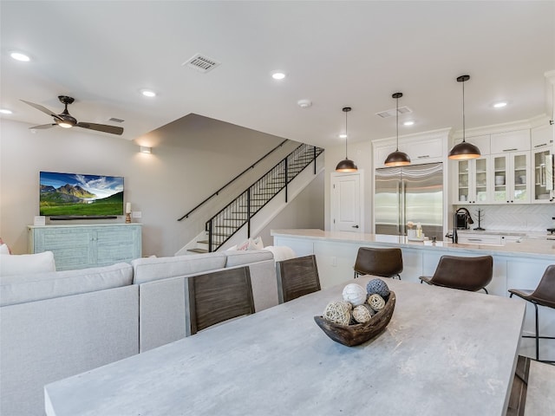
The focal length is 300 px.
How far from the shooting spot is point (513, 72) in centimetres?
302

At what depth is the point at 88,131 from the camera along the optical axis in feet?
17.4

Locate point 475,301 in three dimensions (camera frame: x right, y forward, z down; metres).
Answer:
(1.14, 1.71, 0.54)

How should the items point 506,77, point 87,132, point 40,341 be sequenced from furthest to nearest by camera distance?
point 87,132 → point 506,77 → point 40,341

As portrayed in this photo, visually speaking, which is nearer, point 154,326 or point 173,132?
point 154,326

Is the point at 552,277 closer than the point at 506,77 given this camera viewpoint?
Yes

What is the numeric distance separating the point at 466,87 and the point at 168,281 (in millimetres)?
3712

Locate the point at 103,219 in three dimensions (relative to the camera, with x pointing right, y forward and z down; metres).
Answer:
(-3.24, 5.53, 0.22)

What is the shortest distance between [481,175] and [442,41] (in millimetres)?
3679

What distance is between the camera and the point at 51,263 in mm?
1979

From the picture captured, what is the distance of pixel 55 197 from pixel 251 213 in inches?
143

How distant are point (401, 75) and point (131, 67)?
9.06 feet

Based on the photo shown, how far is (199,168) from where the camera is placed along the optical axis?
6.77 meters

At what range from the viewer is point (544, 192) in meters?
4.69

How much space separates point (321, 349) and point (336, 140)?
5.46 meters

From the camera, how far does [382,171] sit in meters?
5.93

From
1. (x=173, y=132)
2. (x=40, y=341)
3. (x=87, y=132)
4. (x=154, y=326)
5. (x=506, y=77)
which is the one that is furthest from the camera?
(x=173, y=132)

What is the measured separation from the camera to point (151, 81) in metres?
3.24

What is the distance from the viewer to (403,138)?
5.65 metres

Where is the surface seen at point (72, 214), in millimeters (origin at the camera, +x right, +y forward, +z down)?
(-3590, 5188, 114)

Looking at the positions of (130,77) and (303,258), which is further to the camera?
(130,77)

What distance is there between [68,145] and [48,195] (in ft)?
3.12

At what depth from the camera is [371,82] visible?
10.8 ft
